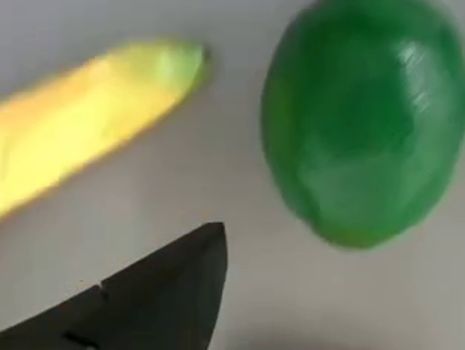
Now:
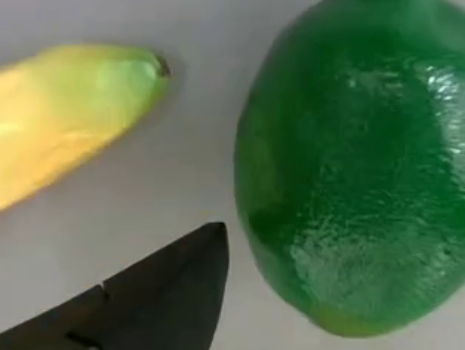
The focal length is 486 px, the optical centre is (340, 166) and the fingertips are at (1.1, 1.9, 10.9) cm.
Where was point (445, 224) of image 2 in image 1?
[417, 155]
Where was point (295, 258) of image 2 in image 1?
[309, 186]
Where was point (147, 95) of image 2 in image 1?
[195, 76]
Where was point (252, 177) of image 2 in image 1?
[276, 130]
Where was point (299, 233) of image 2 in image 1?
[312, 167]
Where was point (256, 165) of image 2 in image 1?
[278, 122]
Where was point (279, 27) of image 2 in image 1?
[288, 18]
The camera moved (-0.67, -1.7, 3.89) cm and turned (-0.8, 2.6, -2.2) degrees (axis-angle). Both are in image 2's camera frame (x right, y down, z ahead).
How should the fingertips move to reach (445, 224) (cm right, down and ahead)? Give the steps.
Match in image 1: (417, 155)
Lens distortion: small
Corrected for the turn = (417, 155) rotated by (0.8, -2.6, 2.2) degrees = (395, 151)
Shift in y = 151 - 224 = -73 px
Pixels from centre = 151 - 166 = -15 px
Depth = (focal length * move down - pixels from centre * move ahead) / shift = (486 * (-1.7) - (-15) * 3.89) / (-73) = (-826.2 - (-58.35)) / (-73) = -767.85 / (-73) = 10.5 cm
Right of the camera = (x - centre x) * depth / focal length = (445 - 340) * 10.5 / 486 = 2.3 cm
Down from the camera = (y - centre y) * depth / focal length = (224 - 166) * 10.5 / 486 = 1.3 cm
Offset = (right, down, depth) - fingertips = (2.3, 1.3, 10.5) - (1.1, 1.9, 10.9) = (1.2, -0.6, -0.4) cm
Between the fingers? yes
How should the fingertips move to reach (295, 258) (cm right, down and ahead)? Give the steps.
Match in image 1: (309, 186)
Lens distortion: small
Corrected for the turn = (309, 186) rotated by (0.8, -2.6, 2.2) degrees = (286, 178)
Shift in y = 178 - 258 = -80 px
Pixels from centre = 178 - 166 = 12 px
Depth = (focal length * move down - pixels from centre * move ahead) / shift = (486 * (-1.7) - 12 * 3.89) / (-80) = (-826.2 - 46.68) / (-80) = -872.88 / (-80) = 10.9 cm
Right of the camera = (x - centre x) * depth / focal length = (295 - 340) * 10.9 / 486 = -1.0 cm
Down from the camera = (y - centre y) * depth / focal length = (258 - 166) * 10.9 / 486 = 2.1 cm
Offset = (right, down, depth) - fingertips = (-1.0, 2.1, 10.9) - (1.1, 1.9, 10.9) = (-2.1, 0.2, 0.0) cm
Between the fingers? maybe
